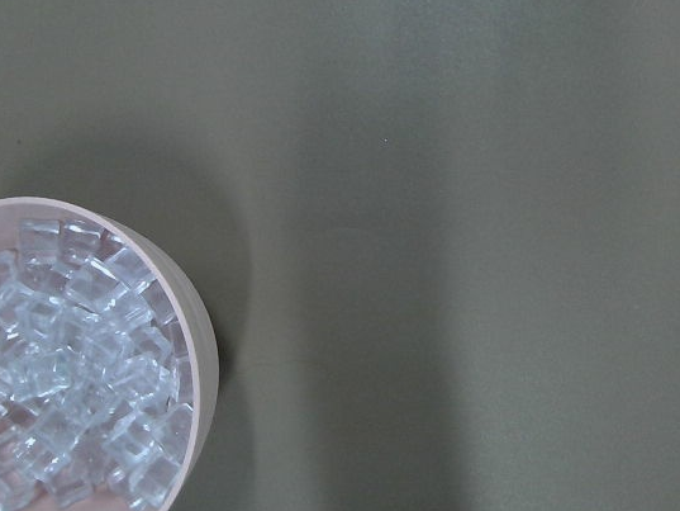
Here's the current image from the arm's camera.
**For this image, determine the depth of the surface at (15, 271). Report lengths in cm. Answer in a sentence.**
The surface at (15, 271) sits 35.6 cm from the camera.

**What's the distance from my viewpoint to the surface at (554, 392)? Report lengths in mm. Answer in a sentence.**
The z-distance from the camera to the surface at (554, 392) is 346 mm.

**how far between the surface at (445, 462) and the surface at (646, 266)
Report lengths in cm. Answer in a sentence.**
The distance from the surface at (445, 462) to the surface at (646, 266) is 16.5 cm.

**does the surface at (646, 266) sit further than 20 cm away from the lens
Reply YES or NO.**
YES.

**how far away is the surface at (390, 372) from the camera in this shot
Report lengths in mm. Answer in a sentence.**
From where the picture was taken, the surface at (390, 372) is about 366 mm away.

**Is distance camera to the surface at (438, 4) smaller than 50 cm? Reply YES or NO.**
YES.

